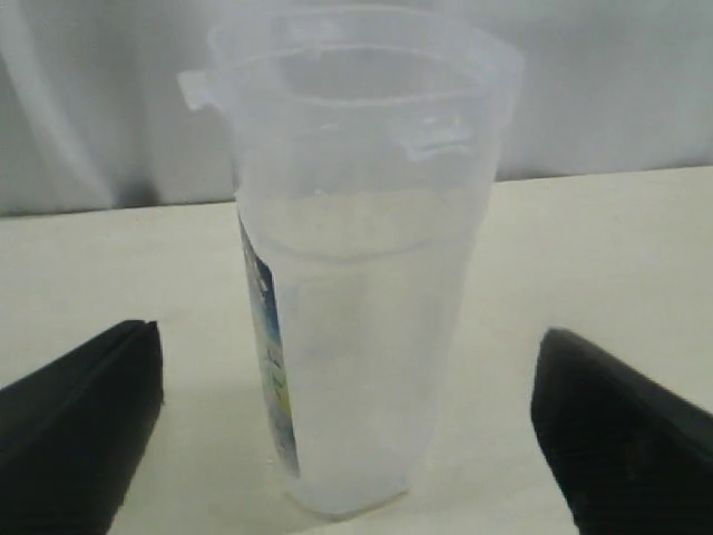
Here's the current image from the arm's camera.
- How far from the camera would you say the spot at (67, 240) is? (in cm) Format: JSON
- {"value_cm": 35.6}
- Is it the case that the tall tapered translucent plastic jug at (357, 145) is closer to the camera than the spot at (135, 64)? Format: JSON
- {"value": true}
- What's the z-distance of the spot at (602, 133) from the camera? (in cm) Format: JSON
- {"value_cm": 43.3}
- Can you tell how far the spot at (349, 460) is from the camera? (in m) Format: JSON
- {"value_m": 0.198}
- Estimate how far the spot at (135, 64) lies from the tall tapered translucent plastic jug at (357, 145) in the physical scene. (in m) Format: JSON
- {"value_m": 0.266}
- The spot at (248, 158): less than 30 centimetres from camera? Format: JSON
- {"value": true}
